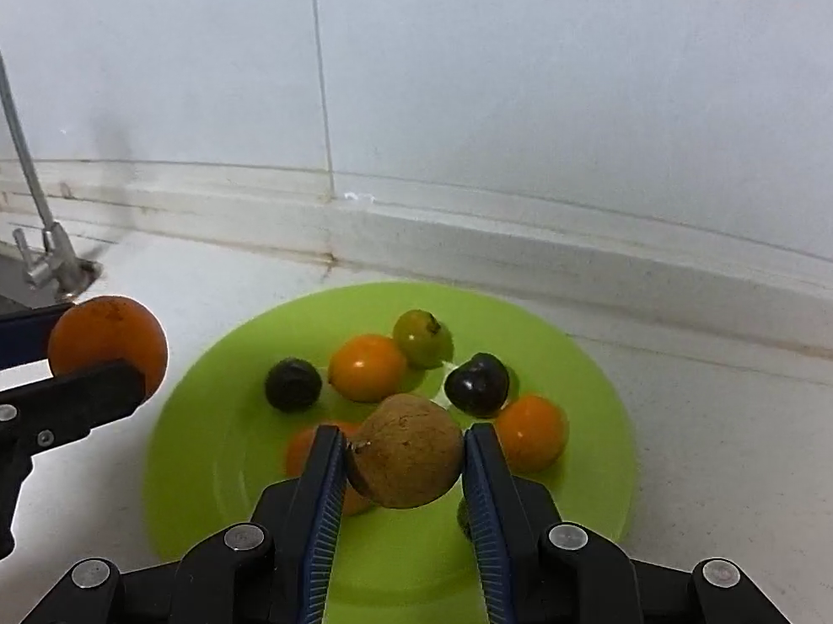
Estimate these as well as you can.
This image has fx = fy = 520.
If I tell someone to run a cable straight from the camera to one object, which needs less cable, the brown fruit at (403, 459) or the green fruit at (421, 338)? Format: JSON
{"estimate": "the brown fruit"}
If a sensor reports each object's distance from the lens in meters, which reading would be lower, the brown fruit at (403, 459) or the green fruit at (421, 338)? Format: JSON
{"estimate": "the brown fruit"}
